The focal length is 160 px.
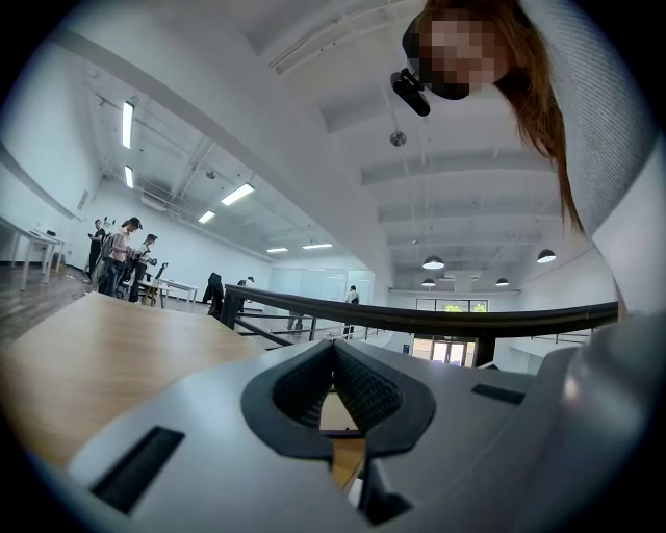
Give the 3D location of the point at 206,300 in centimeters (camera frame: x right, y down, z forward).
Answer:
(-250.0, 70.1, 258.7)

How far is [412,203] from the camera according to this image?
370.0 centimetres

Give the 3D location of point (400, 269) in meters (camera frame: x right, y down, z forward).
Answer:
(3.029, 0.190, 6.812)

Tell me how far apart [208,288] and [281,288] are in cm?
402.9

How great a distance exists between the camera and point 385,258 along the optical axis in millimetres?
5730

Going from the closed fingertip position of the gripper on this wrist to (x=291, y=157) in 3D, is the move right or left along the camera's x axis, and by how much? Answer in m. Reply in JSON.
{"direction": "left", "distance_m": 0.510}

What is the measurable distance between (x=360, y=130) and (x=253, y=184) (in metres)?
3.060

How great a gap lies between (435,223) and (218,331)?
5625 millimetres

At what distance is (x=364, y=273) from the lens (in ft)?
18.901

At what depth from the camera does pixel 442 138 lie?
6.653 ft

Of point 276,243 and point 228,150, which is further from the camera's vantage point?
point 276,243

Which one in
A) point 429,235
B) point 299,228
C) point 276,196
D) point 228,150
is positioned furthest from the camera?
point 299,228

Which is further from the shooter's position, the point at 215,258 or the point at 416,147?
the point at 215,258

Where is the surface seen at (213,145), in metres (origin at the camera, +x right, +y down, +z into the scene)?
(-2.454, -2.469, 2.305)

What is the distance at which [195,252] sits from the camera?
15.485 ft

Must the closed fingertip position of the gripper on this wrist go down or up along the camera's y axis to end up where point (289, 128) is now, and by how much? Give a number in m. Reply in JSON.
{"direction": "up", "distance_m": 1.742}

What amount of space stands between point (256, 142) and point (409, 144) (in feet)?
8.669

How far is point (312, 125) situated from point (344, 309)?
261.2 centimetres

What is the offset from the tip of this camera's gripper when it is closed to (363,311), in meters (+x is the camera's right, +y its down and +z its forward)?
(0.126, 0.153, 0.560)

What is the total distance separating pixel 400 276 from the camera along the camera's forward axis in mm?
6709

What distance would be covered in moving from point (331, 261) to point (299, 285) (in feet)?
5.372

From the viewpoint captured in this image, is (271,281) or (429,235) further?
(271,281)

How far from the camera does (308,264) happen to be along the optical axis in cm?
654.1

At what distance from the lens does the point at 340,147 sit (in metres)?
2.631

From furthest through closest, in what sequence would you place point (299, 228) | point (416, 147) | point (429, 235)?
point (299, 228) > point (429, 235) > point (416, 147)

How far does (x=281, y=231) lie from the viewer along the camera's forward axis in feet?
21.473

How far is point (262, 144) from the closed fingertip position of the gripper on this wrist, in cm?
190.2
